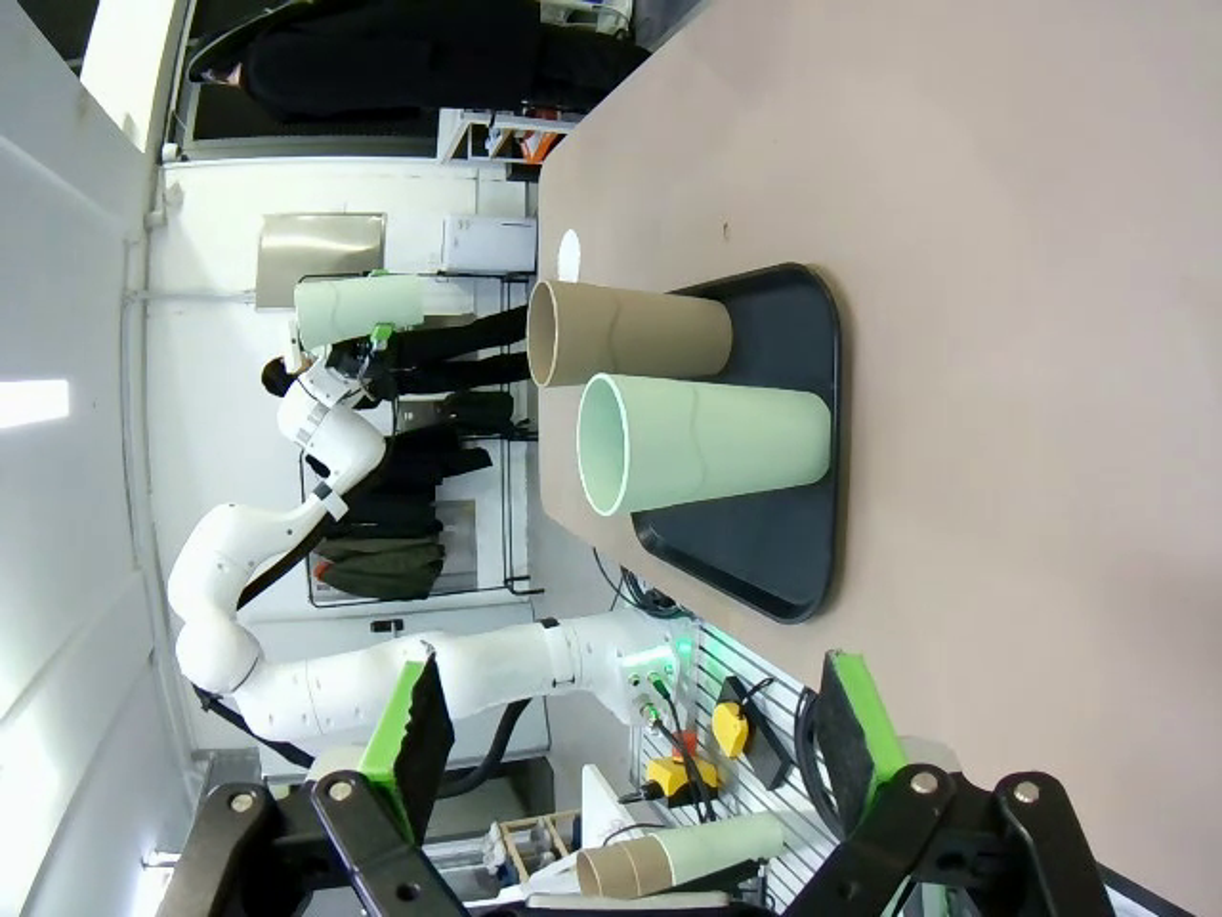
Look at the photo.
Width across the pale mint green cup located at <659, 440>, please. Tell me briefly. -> 7.2 cm wide.
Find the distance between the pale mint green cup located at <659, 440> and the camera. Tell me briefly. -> 39.2 cm.
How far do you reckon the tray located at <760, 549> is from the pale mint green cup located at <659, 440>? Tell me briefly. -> Around 19.7 cm, point to point.
